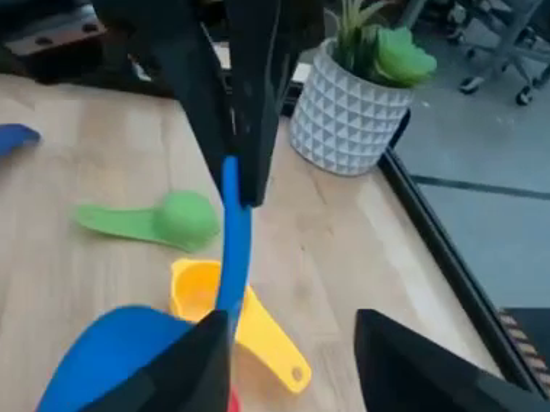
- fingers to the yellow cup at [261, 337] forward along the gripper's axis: 21.8 cm
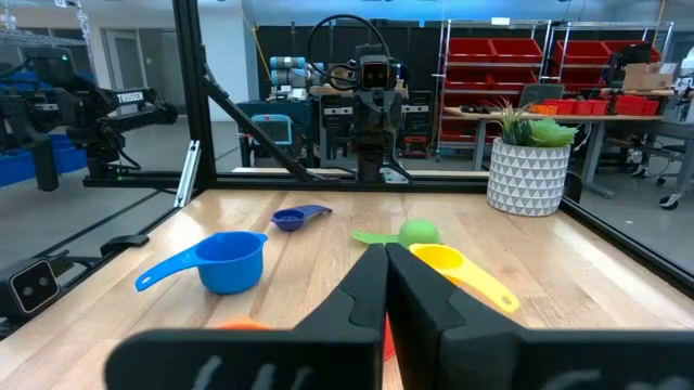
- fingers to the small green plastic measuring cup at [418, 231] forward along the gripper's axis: 36.0 cm
